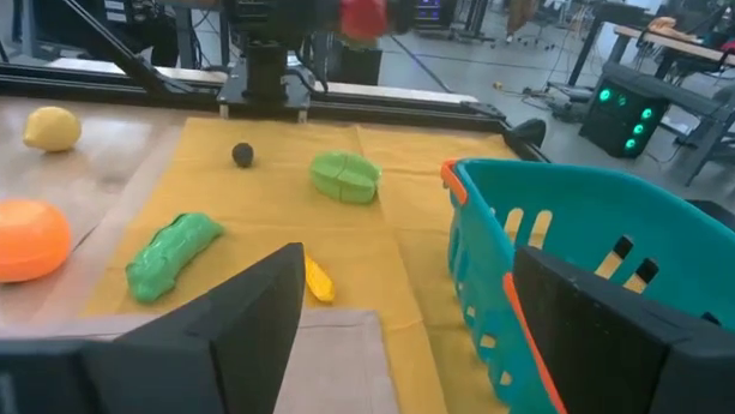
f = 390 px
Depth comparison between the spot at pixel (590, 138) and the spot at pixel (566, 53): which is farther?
The spot at pixel (566, 53)
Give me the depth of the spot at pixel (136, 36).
Approximately 1.626 meters
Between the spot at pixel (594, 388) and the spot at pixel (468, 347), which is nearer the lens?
The spot at pixel (594, 388)
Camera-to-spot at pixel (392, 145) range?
Approximately 0.518 meters
